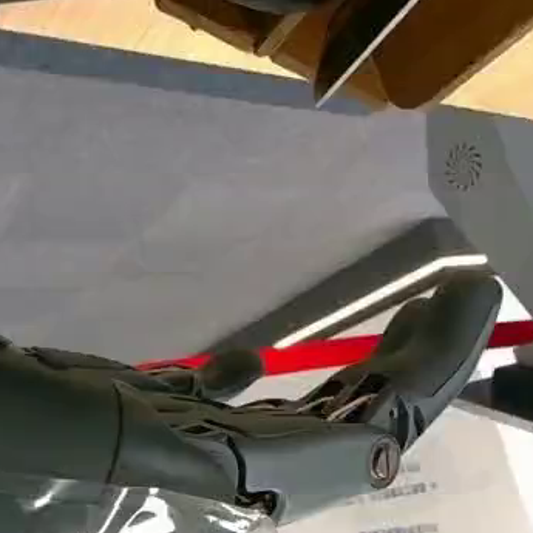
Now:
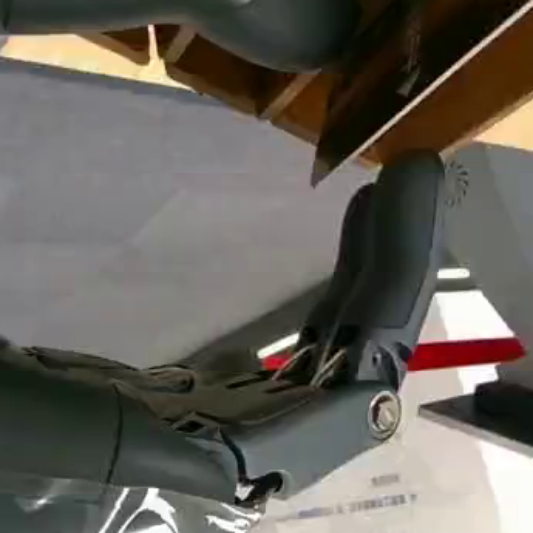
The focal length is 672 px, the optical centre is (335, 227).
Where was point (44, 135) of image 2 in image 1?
[54, 131]
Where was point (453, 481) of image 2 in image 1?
[474, 469]
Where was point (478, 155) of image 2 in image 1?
[487, 127]
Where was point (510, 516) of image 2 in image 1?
[532, 502]
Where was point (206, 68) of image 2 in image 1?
[198, 3]
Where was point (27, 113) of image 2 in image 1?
[36, 110]
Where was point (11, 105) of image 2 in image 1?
[20, 102]
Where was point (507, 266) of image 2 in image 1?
[522, 245]
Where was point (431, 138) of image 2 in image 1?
[442, 67]
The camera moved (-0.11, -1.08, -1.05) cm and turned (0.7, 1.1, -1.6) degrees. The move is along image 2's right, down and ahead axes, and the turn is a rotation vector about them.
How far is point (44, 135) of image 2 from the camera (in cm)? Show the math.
Match in image 1: (54, 131)
Lens distortion: small
With the camera's turn undone = (54, 131) rotated by (-0.7, -1.1, 1.6) degrees = (42, 131)
Parallax in y = 131 - 135 = -4 px, too small to triangulate
Depth by eye ≈ 184.3 cm
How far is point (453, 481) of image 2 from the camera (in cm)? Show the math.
Match in image 1: (474, 469)
Lens distortion: small
With the camera's turn undone = (474, 469) rotated by (-0.7, -1.1, 1.6) degrees = (454, 481)
Parallax in x = 454 - 453 = 1 px, too small to triangulate
Depth by eye ≈ 267.6 cm
